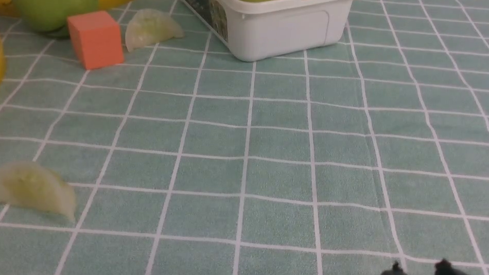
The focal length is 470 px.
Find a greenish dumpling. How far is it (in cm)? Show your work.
Position in the image: (29, 188)
Endpoints: (26, 208), (35, 162)
Apparent size = √((35 − 26)² + (208 − 162)²) = 47 px
Real size ≈ 3.0 cm
Depth = focal length × real size / apparent size = 470 × 3.0 / 47 = 30.0 cm
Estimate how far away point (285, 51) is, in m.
0.455
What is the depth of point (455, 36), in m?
0.508
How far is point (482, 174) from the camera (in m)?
0.341
